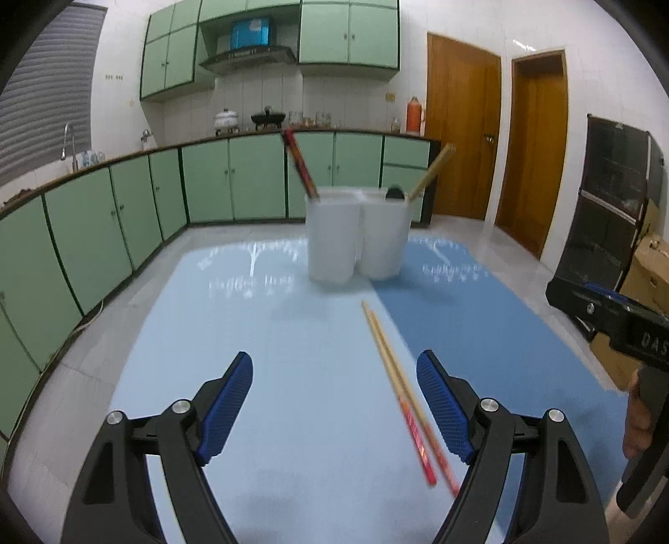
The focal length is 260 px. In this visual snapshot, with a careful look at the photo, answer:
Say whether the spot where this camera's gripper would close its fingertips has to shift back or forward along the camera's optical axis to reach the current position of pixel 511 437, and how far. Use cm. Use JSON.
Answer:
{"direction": "back", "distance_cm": 8.0}

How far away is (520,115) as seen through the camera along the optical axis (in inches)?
67.04

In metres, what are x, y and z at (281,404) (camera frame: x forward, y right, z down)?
(0.203, -0.046, 0.104)

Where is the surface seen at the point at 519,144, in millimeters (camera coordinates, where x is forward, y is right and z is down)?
(1886, 1974, -1485)

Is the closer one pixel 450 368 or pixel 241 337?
pixel 450 368

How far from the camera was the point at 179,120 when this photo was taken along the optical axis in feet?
6.211

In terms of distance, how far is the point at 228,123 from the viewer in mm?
1732

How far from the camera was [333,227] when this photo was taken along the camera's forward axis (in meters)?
0.321

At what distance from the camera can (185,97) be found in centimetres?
176.2

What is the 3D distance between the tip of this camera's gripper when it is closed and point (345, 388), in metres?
0.109

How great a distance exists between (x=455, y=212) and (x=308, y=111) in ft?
6.038

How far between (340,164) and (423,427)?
1902mm

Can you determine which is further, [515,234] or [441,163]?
[515,234]

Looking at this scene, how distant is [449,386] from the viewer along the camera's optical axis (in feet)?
0.263

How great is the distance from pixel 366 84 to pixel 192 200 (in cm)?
188.9

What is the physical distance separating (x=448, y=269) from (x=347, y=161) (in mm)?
1624

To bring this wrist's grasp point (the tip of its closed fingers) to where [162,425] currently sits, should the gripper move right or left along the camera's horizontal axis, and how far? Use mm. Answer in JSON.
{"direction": "left", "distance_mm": 50}

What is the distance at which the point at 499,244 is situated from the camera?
1.939 metres

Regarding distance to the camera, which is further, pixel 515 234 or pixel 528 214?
pixel 515 234

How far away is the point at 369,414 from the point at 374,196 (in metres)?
0.300

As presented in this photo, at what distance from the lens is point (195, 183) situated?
5.959 ft

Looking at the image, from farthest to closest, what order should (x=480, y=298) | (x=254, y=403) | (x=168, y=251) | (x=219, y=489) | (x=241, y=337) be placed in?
(x=168, y=251)
(x=480, y=298)
(x=241, y=337)
(x=254, y=403)
(x=219, y=489)

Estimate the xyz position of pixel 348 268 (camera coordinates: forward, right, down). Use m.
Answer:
(0.368, 0.021, -0.023)

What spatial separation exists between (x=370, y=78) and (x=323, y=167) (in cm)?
108.2

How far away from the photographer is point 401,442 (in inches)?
6.83

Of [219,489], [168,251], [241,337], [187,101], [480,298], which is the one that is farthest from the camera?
[187,101]

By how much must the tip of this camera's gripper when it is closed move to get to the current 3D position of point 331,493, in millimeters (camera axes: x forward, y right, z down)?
(7, -2, 113)
